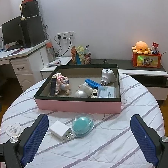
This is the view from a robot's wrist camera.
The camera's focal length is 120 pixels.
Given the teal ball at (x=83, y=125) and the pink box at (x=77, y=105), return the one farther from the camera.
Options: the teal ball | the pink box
the pink box
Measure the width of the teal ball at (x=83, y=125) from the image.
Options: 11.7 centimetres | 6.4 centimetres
6.4 centimetres
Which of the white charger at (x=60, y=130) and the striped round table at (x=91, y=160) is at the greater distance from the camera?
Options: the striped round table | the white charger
the white charger
